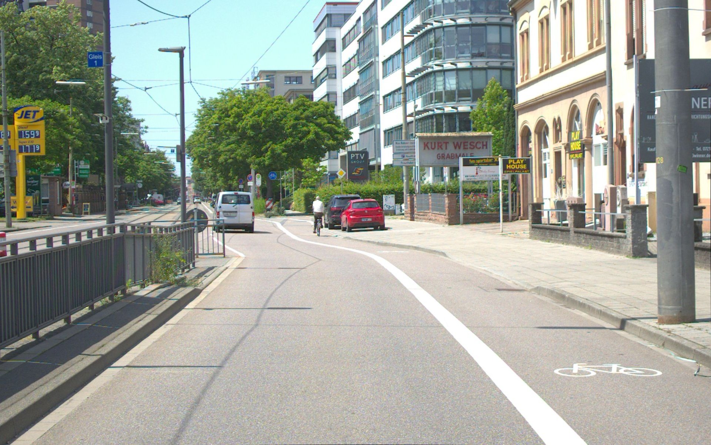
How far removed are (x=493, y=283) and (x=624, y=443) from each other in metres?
14.1

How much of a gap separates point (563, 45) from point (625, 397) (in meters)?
39.3

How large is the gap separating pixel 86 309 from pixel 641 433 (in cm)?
712

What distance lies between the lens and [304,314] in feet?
52.6

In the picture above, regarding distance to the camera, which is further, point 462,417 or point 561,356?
point 561,356

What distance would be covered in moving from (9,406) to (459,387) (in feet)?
11.6

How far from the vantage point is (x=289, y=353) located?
11801 millimetres

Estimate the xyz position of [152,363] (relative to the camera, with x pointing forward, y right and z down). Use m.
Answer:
(11.32, -1.80, 1.29)

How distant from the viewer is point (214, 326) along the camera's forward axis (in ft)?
47.3

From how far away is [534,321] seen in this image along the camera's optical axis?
1518 centimetres

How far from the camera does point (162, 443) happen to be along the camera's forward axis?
25.4 ft

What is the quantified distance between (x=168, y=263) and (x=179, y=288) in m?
0.98

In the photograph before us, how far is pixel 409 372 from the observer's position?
1082 centimetres

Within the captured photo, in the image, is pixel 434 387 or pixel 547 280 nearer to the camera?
pixel 434 387

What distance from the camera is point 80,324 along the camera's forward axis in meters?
13.1

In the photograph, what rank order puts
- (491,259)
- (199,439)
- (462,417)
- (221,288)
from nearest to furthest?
(199,439) → (462,417) → (221,288) → (491,259)

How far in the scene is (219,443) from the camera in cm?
777

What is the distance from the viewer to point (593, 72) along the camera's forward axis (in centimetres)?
4296

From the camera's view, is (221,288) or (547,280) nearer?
(221,288)

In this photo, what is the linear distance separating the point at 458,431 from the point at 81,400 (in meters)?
2.93

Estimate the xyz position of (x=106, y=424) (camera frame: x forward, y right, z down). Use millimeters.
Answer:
(8499, -1651, 1371)

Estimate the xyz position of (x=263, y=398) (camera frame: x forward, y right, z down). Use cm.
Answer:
(946, -67, 134)

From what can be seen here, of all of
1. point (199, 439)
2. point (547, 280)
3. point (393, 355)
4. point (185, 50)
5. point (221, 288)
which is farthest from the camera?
point (185, 50)
